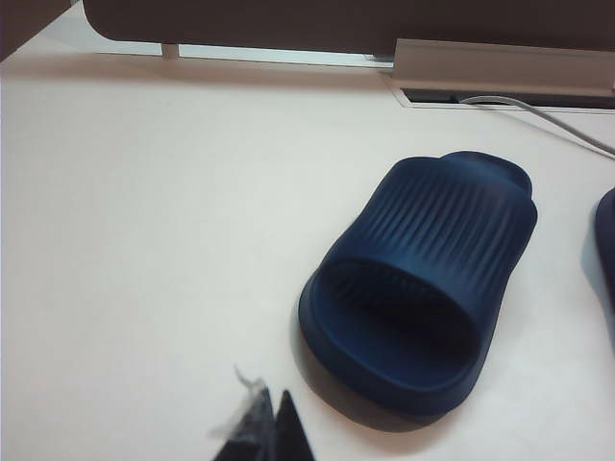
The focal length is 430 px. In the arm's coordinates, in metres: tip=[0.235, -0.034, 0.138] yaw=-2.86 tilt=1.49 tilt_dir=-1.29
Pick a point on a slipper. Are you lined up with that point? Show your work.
Slipper: at (400, 302)
Where the gripper would land if it went straight down: below the image
Error right in the image ≈ 0.060 m
Error up in the image ≈ 0.128 m
Image right, in the arm's axes = (cos(yaw), sin(yaw)) = (cos(-2.86), sin(-2.86)) = (-0.961, -0.278)
Image up, in the arm's axes = (-sin(yaw), cos(yaw)) = (0.278, -0.961)
Move = error right × image right + error up × image up = 0.060 × (-0.961, -0.278) + 0.128 × (0.278, -0.961) = (-0.022, -0.140) m
Target = tip + move = (0.235, -0.034) + (-0.022, -0.140) = (0.213, -0.174) m
Length of the move = √((-0.022)² + (-0.140)²) = 0.142 m
Lined up (within 0.02 m)? 0.142 ≥ 0.02, so no
